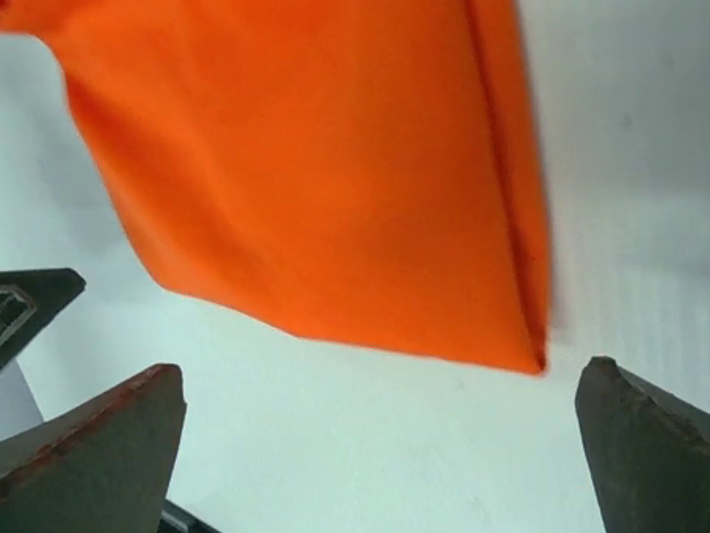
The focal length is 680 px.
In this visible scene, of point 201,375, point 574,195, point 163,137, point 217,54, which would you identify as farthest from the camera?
point 201,375

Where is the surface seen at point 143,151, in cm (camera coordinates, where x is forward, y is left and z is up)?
(29.2, 9.0, 4.9)

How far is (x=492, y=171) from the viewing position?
0.594 feet

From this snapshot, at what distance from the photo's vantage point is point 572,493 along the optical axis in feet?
0.73

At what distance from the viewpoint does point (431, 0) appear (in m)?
0.17

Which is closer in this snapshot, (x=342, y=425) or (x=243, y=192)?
(x=243, y=192)

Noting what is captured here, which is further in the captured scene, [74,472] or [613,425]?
[613,425]

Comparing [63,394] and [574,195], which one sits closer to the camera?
[574,195]

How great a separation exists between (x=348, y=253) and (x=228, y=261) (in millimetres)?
70

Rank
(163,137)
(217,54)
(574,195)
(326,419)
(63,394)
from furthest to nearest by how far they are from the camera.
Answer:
(63,394) > (326,419) > (163,137) > (217,54) > (574,195)

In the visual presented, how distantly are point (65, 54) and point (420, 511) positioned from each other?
0.25 m

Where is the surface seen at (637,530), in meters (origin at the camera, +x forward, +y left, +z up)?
(0.112, -0.048, -0.045)

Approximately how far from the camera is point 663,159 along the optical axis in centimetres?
15.7

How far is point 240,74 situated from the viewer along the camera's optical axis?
22.7cm

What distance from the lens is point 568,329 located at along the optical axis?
196mm

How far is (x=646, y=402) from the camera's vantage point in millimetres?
109

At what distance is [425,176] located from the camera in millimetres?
192

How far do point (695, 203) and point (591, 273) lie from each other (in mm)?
35

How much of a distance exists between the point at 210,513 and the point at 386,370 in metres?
0.28

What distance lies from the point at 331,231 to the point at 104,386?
38.2 cm

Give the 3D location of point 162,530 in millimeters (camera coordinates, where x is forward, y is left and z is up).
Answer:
(564, 161, -220)

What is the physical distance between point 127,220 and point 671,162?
0.24 metres

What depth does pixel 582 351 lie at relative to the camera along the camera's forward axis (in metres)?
0.20
